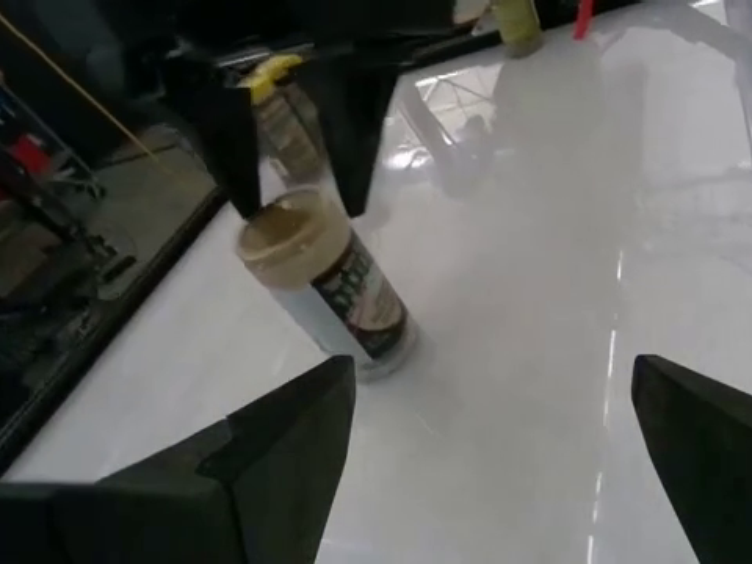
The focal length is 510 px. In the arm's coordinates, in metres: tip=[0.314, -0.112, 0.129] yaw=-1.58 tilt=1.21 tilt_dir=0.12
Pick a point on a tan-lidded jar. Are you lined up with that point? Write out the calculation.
Tan-lidded jar: pixel (300, 249)
Going straight down, the gripper lands: below the picture
Gap right in the picture ≈ -0.102 m
Gap up in the picture ≈ 0.131 m
Picture right, in the arm's axes = (cos(yaw), sin(yaw)) = (cos(-1.58), sin(-1.58)) = (-0.009, -1.000)
Picture up, in the arm's axes = (-sin(yaw), cos(yaw)) = (1.000, -0.009)
Move = gap right * picture right + gap up * picture up = -0.102 * (-0.009, -1.000) + 0.131 * (1.000, -0.009) = (0.132, 0.101) m
New position = tip + move = (0.314, -0.112) + (0.132, 0.101) = (0.446, -0.011) m
Length of the move = sqrt(0.132^2 + 0.101^2) = 0.166 m
Lined up (within 0.02 m)? 0.166 >= 0.02, so no
